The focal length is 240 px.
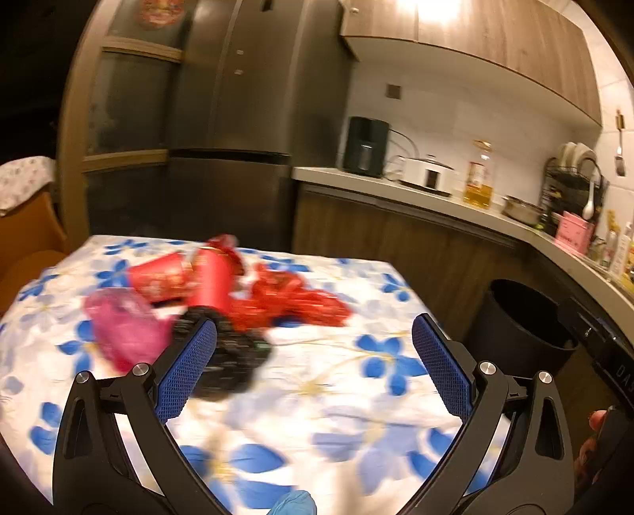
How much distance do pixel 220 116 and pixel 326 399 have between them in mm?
1026

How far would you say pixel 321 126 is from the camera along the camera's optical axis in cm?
103.0

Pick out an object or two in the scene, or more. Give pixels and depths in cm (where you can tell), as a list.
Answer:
- black bin (519, 321)
- table (357, 396): 20.6 cm
- red cup (210, 277): 25.7 cm

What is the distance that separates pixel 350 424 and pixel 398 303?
0.27 meters

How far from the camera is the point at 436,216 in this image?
0.79 metres

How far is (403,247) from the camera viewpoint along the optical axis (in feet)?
2.84

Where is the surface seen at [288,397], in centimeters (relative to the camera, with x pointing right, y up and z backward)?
(-2.4, -13.7, -19.6)

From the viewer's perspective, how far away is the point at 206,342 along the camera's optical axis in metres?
0.10

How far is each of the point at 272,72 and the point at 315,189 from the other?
49.9cm

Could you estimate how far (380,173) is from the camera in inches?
44.74

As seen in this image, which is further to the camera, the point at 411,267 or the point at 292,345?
the point at 411,267

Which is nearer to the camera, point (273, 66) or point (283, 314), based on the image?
point (283, 314)

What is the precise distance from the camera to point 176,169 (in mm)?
1022

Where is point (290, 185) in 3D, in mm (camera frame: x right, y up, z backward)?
(-94, 264, -927)

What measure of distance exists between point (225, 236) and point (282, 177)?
569 mm

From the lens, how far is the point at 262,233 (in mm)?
936

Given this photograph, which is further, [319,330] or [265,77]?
[265,77]

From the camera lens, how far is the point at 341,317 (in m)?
0.30
